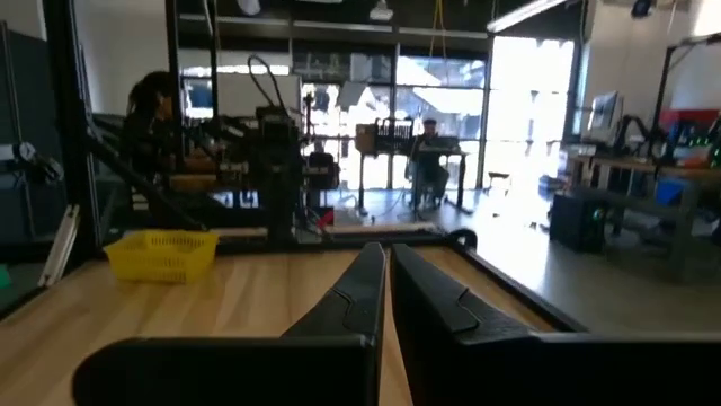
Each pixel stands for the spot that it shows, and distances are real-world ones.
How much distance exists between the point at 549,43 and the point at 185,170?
13.609 feet

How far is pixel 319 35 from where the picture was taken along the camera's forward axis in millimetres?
4082

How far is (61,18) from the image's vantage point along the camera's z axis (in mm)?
601

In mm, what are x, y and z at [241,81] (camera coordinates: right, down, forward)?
(-1077, -1127, 3414)

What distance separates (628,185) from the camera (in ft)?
10.12

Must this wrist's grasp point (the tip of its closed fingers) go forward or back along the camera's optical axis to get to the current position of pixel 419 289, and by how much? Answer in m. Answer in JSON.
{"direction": "back", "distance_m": 0.033}

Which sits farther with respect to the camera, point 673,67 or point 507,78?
point 507,78

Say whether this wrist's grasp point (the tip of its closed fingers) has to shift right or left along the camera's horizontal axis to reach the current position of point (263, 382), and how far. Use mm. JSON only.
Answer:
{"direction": "left", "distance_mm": 19}

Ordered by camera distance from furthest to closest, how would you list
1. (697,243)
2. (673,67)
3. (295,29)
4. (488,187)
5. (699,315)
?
1. (488,187)
2. (295,29)
3. (673,67)
4. (697,243)
5. (699,315)

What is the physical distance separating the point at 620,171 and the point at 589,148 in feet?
1.79

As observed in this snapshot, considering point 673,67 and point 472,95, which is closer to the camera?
point 673,67

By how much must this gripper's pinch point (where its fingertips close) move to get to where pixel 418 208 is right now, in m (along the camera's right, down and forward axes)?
(0.669, 0.040, 3.977)

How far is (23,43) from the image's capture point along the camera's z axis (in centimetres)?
276.6

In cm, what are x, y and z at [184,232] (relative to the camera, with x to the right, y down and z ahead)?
(-32.4, 5.6, 68.5)

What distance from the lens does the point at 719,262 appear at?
2.93 m

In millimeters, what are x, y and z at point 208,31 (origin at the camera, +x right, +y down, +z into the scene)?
(-1388, -1607, 3417)

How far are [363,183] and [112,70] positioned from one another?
8.608 feet

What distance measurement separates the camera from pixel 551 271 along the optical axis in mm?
2806

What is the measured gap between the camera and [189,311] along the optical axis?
1.684ft

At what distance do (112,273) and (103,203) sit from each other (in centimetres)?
15.0

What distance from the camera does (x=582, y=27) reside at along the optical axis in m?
3.90

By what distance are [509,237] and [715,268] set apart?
153.5 centimetres

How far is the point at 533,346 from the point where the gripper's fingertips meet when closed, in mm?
69

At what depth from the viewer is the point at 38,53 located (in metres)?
2.88

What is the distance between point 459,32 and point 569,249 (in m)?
2.65

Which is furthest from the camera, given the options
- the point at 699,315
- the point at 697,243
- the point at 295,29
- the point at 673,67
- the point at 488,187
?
the point at 488,187

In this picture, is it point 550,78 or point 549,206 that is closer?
point 549,206
